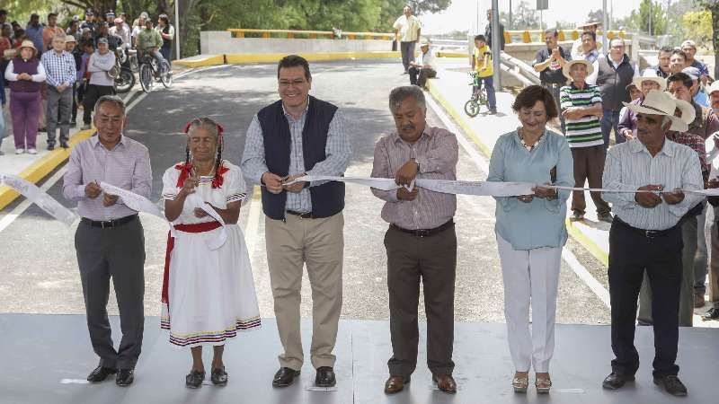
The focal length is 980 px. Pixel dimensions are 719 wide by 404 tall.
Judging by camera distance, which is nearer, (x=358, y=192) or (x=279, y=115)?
(x=279, y=115)

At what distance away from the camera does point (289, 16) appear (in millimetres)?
57531

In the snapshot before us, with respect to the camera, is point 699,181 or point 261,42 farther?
point 261,42

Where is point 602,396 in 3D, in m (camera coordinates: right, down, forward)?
(1.56, 1.25, 6.25)

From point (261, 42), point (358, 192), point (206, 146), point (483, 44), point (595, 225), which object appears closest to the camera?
point (206, 146)

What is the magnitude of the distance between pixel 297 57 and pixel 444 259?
1.61m

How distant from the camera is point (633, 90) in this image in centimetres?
1002

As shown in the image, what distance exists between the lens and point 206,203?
6.15m

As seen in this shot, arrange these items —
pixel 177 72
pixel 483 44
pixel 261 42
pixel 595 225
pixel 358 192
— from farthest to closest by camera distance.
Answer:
pixel 261 42
pixel 177 72
pixel 483 44
pixel 358 192
pixel 595 225

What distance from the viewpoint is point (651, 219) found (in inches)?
245

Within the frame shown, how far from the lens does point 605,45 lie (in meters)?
20.2

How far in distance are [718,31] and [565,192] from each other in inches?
466

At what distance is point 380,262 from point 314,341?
159 inches

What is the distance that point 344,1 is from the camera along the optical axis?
6234 centimetres

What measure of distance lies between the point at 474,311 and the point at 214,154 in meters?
3.53

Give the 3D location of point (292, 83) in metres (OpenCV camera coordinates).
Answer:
(-0.43, -0.76, 6.20)

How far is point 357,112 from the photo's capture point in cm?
2145

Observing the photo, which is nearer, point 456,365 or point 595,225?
point 456,365

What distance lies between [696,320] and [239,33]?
35.8 metres

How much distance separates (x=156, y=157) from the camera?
54.4ft

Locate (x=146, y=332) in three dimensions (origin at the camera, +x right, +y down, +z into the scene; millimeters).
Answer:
(-1630, 998, 7445)

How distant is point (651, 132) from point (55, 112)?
473 inches

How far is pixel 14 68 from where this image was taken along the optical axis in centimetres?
1526
